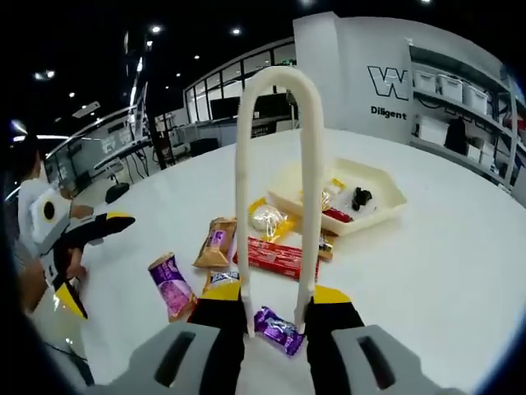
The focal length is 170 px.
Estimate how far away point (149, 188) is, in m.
0.387
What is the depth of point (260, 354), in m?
0.095
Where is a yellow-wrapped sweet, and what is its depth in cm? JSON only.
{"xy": [267, 219], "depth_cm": 21.1}
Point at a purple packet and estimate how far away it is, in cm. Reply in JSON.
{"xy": [171, 285], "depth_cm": 13.1}
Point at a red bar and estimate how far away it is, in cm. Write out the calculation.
Pixel: (275, 257)
Edges: (271, 270), (277, 244)
Size in the image = √((277 - 271)² + (270 - 244)²) = 27 px
True size ≈ 2.7 cm
Distance = focal length × true size / size in the image = 170 × 2.7 / 27 = 17.0 cm
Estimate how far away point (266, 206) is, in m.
0.228
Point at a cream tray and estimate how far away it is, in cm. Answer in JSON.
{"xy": [386, 192], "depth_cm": 24.2}
